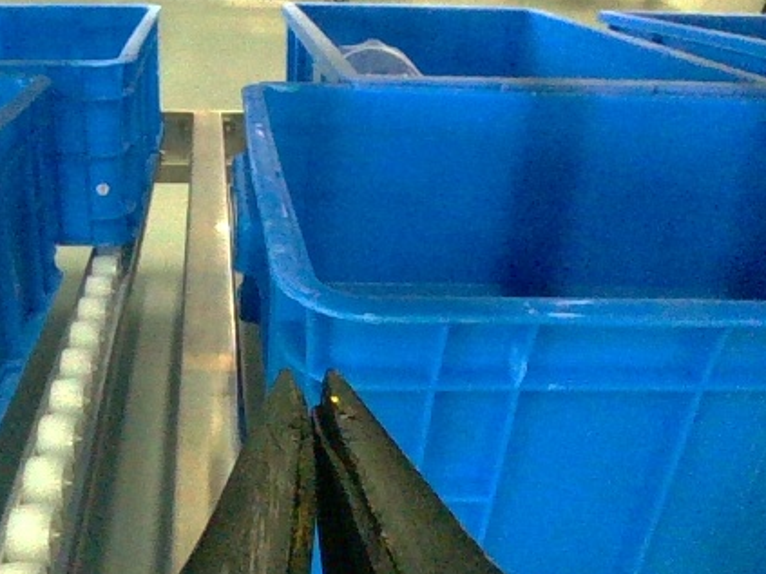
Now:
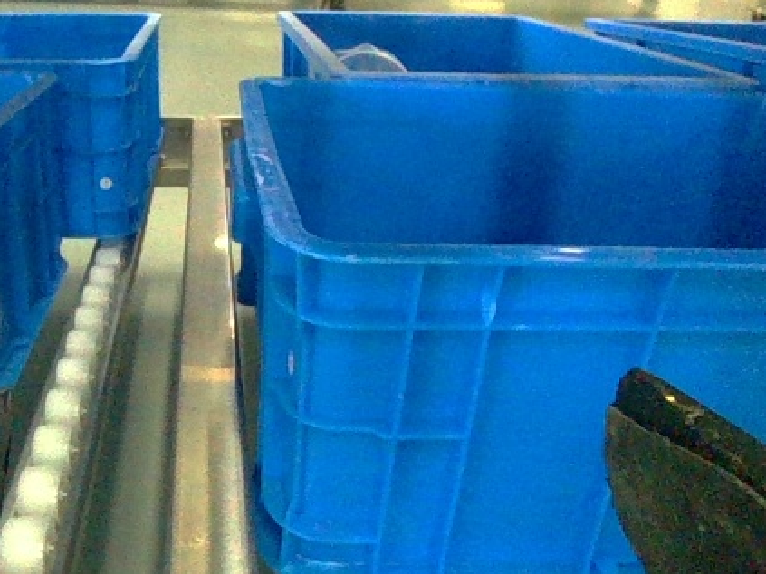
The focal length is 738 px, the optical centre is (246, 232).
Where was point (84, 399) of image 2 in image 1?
[78, 425]
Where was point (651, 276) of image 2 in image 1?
[698, 333]
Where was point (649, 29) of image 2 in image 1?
[664, 24]
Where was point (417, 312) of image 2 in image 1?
[439, 372]
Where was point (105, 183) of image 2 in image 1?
[102, 189]
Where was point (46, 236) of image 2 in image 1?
[39, 248]
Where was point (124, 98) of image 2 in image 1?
[121, 100]
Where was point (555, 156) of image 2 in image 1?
[572, 165]
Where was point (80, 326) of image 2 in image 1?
[75, 344]
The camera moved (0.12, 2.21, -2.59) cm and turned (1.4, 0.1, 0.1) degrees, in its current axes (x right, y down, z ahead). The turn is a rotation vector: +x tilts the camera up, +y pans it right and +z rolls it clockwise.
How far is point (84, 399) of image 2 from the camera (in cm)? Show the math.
Same point in image 1: (78, 425)
Lens distortion: small
Without the rotation = (78, 425) rotated by (-1.4, -0.1, -0.1) degrees = (76, 445)
Shift in y = 445 − 399 = 46 px
Pixels from centre = 445 − 232 = 213 px
Depth = (focal length × move down − pixels from centre × move ahead) / shift = (738 × 2.21 − 213 × (-2.59)) / 46 = (1630.98 − (-551.67)) / 46 = 2182.65 / 46 = 47.4 cm
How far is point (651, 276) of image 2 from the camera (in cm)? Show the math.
Same point in image 1: (698, 333)
Lens distortion: small
Without the rotation = (698, 333) rotated by (-1.4, -0.1, -0.1) degrees = (698, 351)
Shift in y = 351 − 276 = 75 px
Pixels from centre = 351 − 232 = 119 px
Depth = (focal length × move down − pixels from centre × move ahead) / shift = (738 × 2.21 − 119 × (-2.59)) / 75 = (1630.98 − (-308.21)) / 75 = 1939.19 / 75 = 25.9 cm
